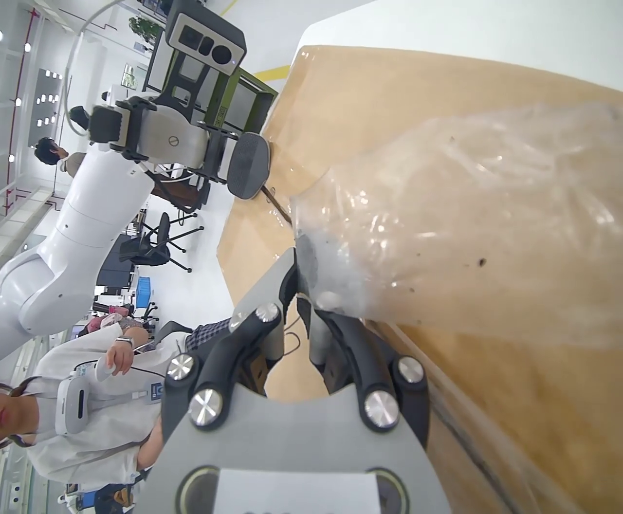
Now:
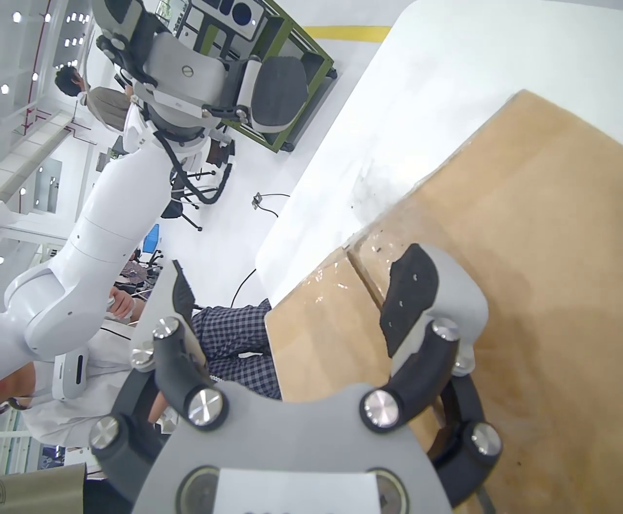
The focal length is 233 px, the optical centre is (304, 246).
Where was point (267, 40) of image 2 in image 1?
[221, 88]
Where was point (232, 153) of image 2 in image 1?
[209, 192]
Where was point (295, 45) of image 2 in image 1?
[246, 88]
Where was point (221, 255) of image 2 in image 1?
[213, 292]
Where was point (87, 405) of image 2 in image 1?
[91, 439]
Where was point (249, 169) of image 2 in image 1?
[226, 206]
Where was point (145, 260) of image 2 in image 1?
[140, 314]
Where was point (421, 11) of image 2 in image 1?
[312, 34]
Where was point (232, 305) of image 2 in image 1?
hidden
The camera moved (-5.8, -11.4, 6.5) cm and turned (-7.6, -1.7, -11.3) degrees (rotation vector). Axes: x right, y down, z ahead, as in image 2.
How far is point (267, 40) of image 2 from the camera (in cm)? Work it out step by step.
Same point in image 1: (221, 88)
Lens distortion: too large to triangulate
Estimated depth ≈ 121.6 cm
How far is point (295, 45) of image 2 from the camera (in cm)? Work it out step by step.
Same point in image 1: (246, 88)
Lens distortion: too large to triangulate
Estimated depth ≈ 129.1 cm
